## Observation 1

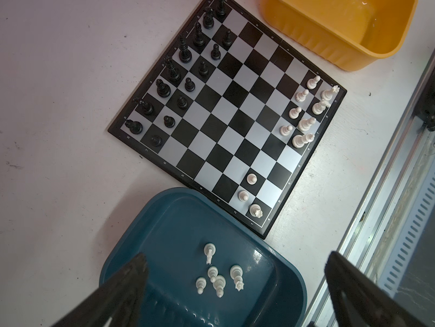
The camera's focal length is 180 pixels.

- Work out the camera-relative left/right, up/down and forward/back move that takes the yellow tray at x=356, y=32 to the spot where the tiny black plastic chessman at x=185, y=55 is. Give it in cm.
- left 30.6 centimeters, down 7.7 centimeters, back 6.6 centimeters
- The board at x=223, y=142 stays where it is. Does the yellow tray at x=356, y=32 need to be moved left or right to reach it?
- left
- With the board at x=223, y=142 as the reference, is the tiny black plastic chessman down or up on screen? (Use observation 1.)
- up
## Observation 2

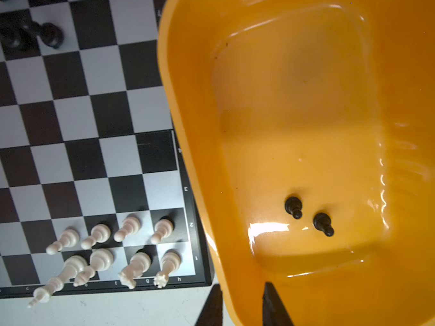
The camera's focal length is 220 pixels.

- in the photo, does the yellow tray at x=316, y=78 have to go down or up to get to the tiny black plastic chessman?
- down
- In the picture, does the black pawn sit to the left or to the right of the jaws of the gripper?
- right
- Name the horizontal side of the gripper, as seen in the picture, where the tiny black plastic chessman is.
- right
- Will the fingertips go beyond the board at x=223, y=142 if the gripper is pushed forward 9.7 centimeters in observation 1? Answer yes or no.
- no
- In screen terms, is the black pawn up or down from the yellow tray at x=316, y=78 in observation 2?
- down
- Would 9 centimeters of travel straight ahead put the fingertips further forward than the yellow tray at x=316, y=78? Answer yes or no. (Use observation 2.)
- no
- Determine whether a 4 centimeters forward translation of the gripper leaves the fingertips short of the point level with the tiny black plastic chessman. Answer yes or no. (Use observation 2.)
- yes
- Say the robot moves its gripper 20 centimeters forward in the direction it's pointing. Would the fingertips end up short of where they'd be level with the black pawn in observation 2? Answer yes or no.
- no
